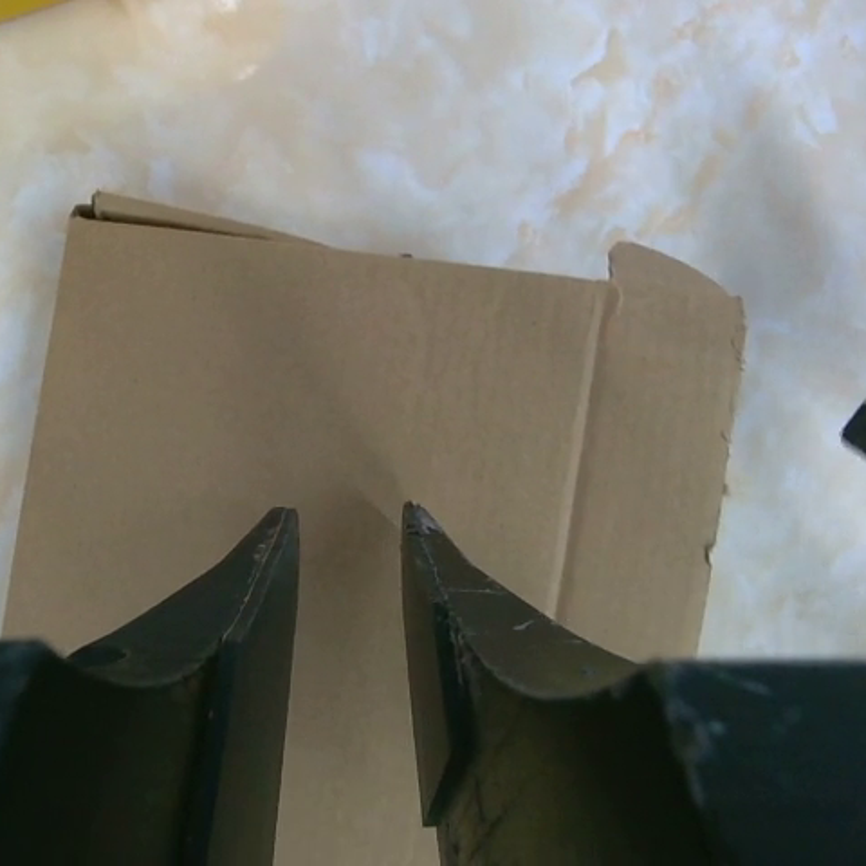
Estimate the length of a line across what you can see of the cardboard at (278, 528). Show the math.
True span ≈ 15.9 cm
Edges: (25, 492), (706, 589)
Apparent span = √((706 − 25)² + (589 − 492)²) = 688 px
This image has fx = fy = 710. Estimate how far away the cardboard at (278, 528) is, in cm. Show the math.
Depth = focal length × true span ÷ apparent span = 710 × 15.9 ÷ 688 = 16.4 cm
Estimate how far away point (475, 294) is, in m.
0.160
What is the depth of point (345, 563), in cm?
16.4
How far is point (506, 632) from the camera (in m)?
0.083
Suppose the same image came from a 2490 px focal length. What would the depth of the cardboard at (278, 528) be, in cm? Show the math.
Depth = focal length × true span ÷ apparent span = 2490 × 15.9 ÷ 688 = 57.5 cm
